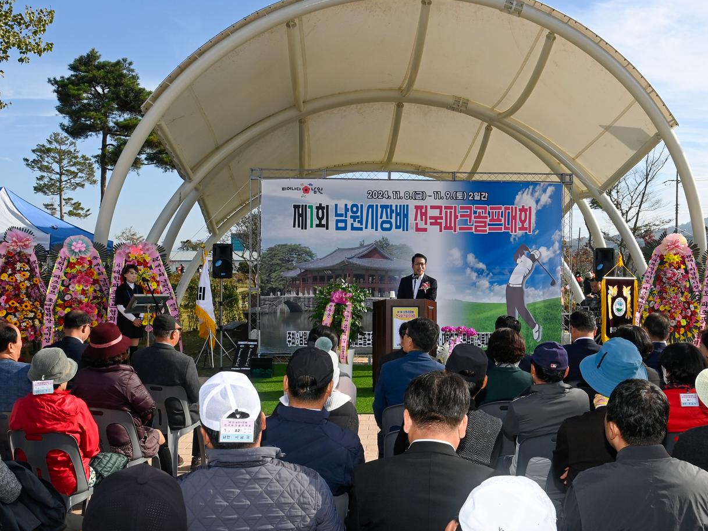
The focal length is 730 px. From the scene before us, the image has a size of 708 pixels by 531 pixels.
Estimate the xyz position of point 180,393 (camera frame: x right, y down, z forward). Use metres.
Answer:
(-1.25, 0.93, 5.39)

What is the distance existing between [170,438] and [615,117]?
1058cm

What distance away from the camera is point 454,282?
13.2 metres

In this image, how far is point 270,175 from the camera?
19.3 metres

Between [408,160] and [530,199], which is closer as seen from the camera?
[530,199]

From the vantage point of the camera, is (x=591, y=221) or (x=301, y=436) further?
(x=591, y=221)

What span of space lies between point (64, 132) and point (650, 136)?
26030 mm

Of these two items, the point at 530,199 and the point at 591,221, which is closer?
the point at 530,199

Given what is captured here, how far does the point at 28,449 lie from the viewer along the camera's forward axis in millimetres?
4023

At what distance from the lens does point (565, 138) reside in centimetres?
1498

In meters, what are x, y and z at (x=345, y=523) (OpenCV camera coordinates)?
(-0.03, 1.02, 2.88)

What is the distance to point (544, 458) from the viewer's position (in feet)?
12.0

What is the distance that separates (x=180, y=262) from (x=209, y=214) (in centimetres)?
687

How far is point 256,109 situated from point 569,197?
24.6 feet

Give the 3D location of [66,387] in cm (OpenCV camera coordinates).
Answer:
(-200, 85, 528)

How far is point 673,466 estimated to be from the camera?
7.94ft

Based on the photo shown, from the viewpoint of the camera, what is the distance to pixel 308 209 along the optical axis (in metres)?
13.2

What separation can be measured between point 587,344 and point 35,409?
152 inches

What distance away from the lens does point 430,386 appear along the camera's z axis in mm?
2623

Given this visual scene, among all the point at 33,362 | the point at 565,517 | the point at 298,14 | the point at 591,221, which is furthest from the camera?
the point at 591,221

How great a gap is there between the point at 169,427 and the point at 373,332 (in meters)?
4.70

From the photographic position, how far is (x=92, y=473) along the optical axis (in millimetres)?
4154

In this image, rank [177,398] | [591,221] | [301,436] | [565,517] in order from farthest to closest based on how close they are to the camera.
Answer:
[591,221], [177,398], [301,436], [565,517]
